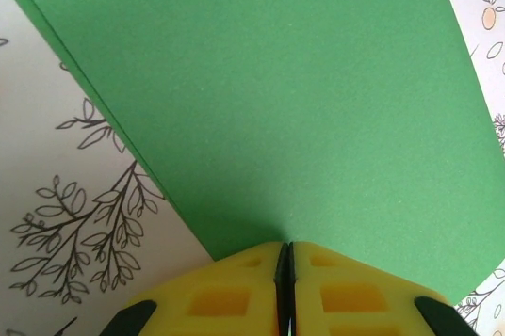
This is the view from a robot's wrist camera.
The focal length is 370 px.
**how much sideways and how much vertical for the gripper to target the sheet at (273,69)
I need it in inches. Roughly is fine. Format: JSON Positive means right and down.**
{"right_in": 0, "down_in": -2}

